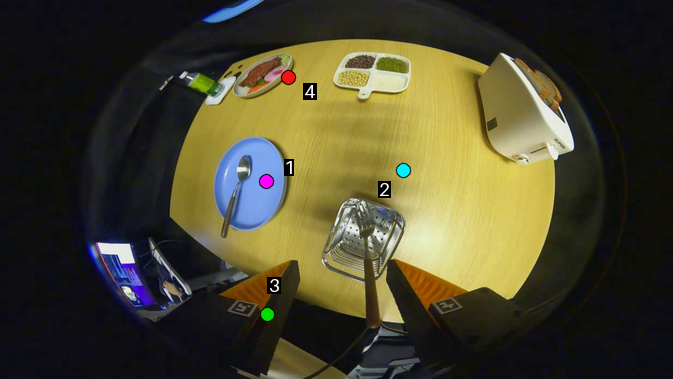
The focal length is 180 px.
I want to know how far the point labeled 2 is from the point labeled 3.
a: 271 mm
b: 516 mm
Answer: a
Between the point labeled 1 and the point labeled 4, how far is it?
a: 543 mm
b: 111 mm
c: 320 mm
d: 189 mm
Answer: c
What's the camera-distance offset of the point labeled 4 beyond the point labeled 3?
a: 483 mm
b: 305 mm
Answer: b
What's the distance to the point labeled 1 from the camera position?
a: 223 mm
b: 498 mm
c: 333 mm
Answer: c
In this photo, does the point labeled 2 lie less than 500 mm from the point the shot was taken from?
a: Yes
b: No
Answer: a
